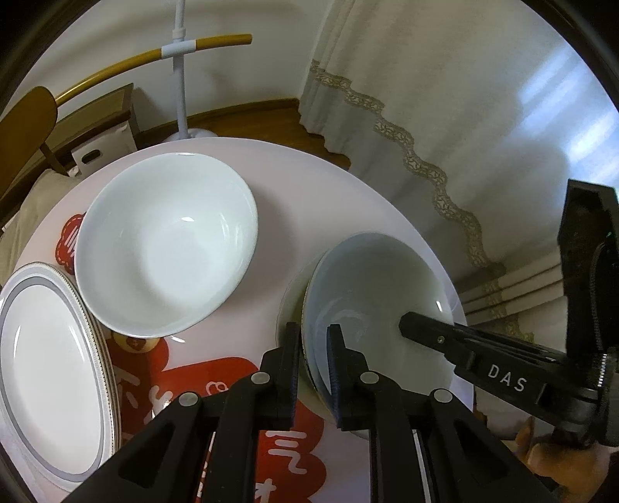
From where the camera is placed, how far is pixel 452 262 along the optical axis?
2.808 ft

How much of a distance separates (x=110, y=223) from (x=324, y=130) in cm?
128.1

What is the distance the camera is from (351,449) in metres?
0.174

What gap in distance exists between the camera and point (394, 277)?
159 mm

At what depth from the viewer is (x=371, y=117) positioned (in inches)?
34.94

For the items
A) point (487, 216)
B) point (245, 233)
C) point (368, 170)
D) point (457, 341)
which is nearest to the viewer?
point (457, 341)

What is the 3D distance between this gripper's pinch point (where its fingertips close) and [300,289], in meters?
0.036

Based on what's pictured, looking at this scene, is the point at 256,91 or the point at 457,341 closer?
the point at 457,341

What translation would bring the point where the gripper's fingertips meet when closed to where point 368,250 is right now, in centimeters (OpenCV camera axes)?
(3.6, -4.6, 1.8)

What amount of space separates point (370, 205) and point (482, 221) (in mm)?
681

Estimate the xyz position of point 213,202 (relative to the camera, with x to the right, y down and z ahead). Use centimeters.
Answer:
(-7.1, -4.9, 16.4)

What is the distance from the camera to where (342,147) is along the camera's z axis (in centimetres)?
113.5

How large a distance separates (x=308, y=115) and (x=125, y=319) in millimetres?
1353

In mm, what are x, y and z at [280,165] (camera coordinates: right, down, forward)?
(-34, -118, 257)

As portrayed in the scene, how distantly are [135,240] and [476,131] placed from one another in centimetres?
90.3

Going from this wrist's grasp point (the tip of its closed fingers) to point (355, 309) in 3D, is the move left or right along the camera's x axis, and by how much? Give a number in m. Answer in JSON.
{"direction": "right", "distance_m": 0.032}

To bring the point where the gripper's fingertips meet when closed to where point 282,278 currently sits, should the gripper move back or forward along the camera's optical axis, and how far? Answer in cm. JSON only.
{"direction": "forward", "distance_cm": 8.5}

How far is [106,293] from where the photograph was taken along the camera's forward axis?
0.119 meters

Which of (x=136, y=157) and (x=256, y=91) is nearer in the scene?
(x=136, y=157)

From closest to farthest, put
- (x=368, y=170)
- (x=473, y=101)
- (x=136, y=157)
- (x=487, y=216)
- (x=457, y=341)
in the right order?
(x=457, y=341) < (x=136, y=157) < (x=473, y=101) < (x=487, y=216) < (x=368, y=170)

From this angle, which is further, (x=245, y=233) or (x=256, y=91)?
(x=256, y=91)

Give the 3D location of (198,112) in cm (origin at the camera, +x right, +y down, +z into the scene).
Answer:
(-64.0, -89.9, 106.6)

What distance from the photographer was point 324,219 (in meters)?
0.247

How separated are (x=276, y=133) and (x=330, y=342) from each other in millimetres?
1376

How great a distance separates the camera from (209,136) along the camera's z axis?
3.395 feet

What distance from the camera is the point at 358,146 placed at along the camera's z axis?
1.021 metres

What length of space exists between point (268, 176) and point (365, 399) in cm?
23.6
